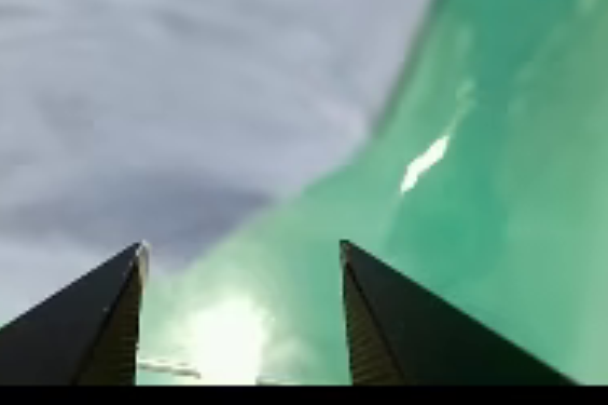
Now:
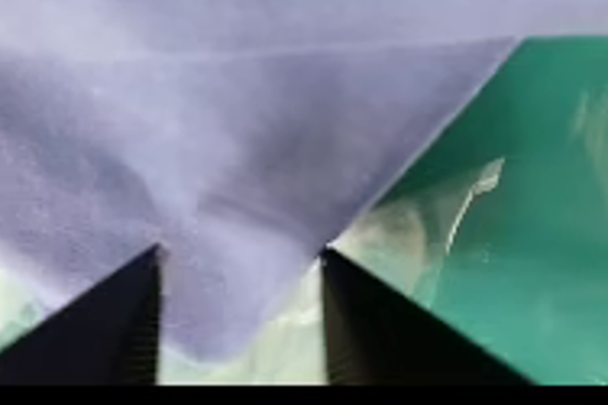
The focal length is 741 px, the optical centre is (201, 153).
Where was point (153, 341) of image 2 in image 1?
on the gripper
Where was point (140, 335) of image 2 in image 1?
on the gripper
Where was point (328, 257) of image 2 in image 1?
on the gripper
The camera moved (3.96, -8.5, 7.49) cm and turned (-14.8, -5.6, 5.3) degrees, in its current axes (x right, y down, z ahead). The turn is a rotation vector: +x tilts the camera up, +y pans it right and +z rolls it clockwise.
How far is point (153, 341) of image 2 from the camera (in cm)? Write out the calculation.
In image 1: it moves with the camera, so can't triangulate
Depth ≈ 15.1 cm
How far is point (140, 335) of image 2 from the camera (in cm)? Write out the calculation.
In image 1: it moves with the camera, so can't triangulate
Depth ≈ 13.9 cm
